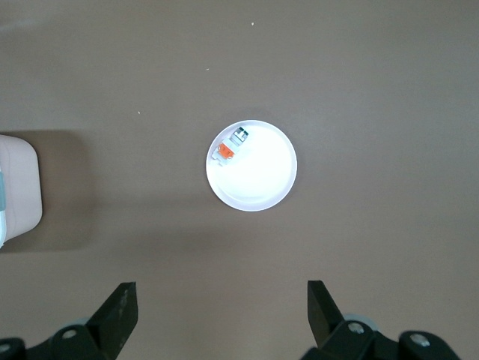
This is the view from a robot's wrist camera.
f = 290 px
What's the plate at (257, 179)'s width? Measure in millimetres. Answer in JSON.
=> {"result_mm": 185}
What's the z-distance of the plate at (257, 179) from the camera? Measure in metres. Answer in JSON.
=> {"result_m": 0.606}
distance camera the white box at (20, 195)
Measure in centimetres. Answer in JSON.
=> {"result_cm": 53.2}
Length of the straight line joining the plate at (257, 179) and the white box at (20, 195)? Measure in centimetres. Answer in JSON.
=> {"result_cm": 45.0}
